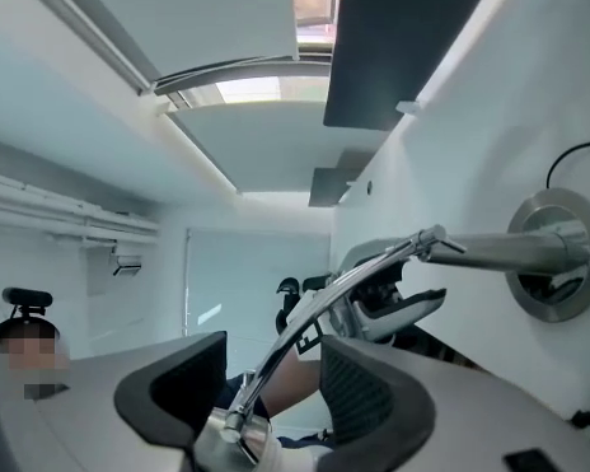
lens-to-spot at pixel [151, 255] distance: 205 cm
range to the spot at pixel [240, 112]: 79 cm
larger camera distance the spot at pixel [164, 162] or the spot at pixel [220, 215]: the spot at pixel [220, 215]
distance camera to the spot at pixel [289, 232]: 205 cm
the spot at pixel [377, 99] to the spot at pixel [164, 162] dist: 114 cm
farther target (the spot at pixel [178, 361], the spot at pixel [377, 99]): the spot at pixel [377, 99]
